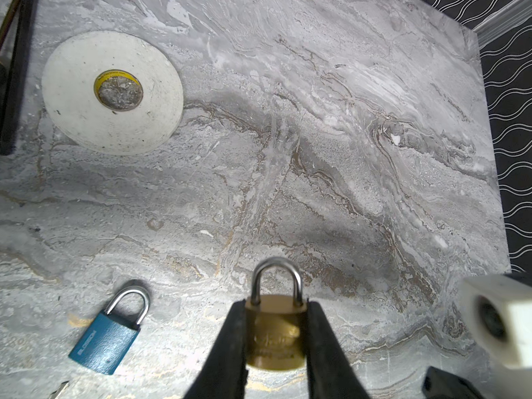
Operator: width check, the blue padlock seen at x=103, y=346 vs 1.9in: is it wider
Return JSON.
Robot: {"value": false}
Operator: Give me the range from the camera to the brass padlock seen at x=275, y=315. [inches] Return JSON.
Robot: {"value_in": 3}
